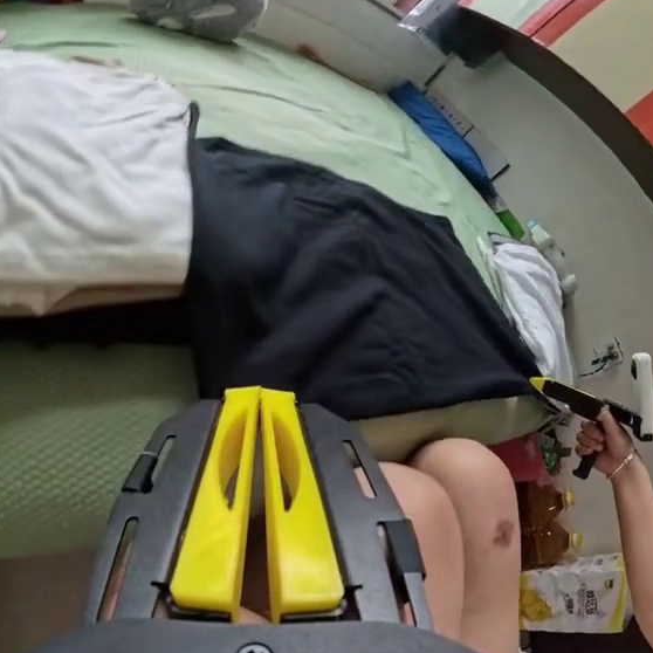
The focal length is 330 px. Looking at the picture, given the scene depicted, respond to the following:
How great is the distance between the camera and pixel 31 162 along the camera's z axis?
0.569 ft

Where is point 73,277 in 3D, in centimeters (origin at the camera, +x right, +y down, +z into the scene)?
(-17.3, -4.5, 18.9)

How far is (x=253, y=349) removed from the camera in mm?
317

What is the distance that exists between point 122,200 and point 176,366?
0.15 meters

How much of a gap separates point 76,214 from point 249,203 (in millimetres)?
267

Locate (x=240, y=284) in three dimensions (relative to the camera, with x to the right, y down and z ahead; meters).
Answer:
(-0.079, -0.041, 0.304)

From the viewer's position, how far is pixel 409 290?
22.12 inches

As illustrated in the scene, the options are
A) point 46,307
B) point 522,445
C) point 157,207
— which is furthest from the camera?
point 522,445

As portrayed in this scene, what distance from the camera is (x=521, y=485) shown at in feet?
4.22

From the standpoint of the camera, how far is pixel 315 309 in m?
0.41

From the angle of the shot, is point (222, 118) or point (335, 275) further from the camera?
point (222, 118)

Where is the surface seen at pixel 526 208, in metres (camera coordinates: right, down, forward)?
(1.015, -0.633, 1.524)

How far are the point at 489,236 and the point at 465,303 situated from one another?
37.9cm

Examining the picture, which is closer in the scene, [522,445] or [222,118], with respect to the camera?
[222,118]

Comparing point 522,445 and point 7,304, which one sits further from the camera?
point 522,445

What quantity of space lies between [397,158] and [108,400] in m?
1.01

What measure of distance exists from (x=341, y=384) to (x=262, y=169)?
0.36 metres

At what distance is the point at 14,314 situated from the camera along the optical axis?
0.17 metres

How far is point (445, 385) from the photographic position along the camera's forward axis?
1.603 ft

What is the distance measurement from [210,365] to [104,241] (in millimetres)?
140

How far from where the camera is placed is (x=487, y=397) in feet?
1.86

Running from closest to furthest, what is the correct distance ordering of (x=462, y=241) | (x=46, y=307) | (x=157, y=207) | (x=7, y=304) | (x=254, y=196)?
(x=7, y=304) → (x=46, y=307) → (x=157, y=207) → (x=254, y=196) → (x=462, y=241)

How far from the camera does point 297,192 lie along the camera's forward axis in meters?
0.52
